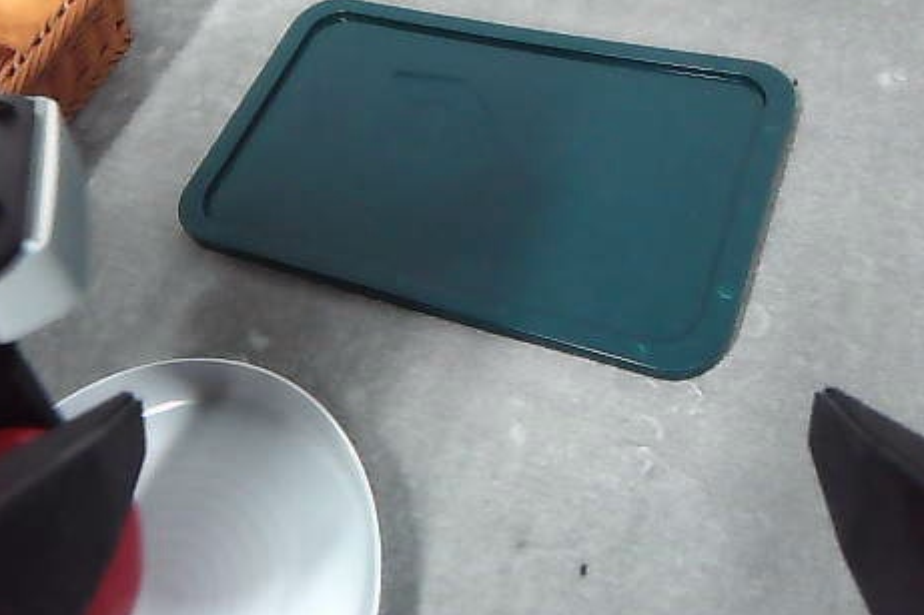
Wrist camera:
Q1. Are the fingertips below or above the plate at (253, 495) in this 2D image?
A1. above

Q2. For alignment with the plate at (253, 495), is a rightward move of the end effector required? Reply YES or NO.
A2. NO

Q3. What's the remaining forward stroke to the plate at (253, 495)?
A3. 18.8 cm

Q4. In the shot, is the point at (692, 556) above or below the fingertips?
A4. below

